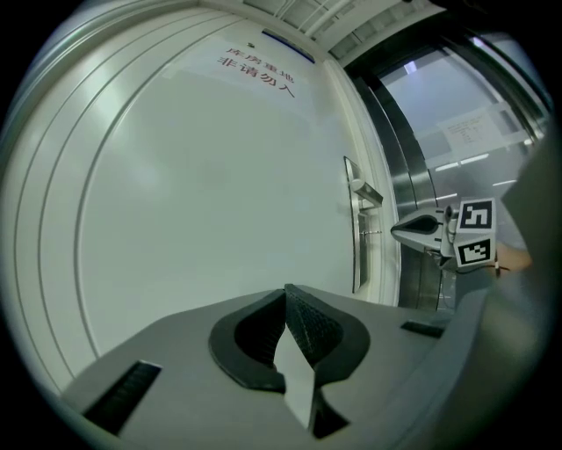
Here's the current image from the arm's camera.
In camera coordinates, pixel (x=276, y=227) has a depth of 17 cm.
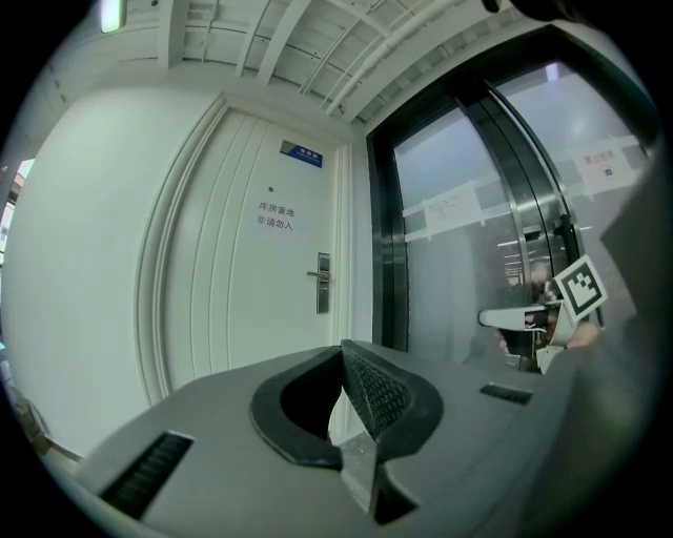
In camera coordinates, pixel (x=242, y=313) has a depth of 61 cm.
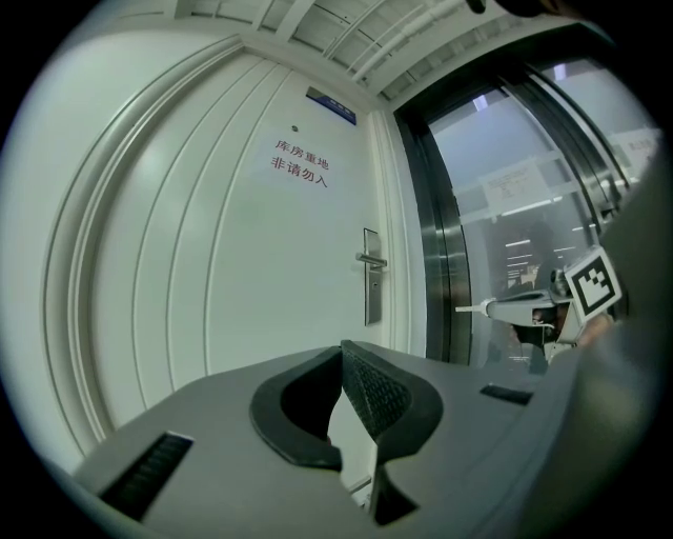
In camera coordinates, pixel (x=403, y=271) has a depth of 58 cm.
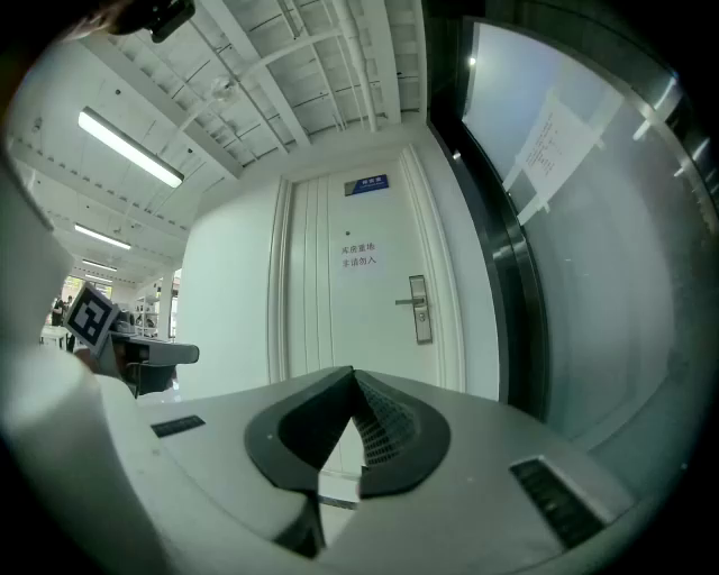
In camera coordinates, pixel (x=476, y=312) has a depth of 71 cm.
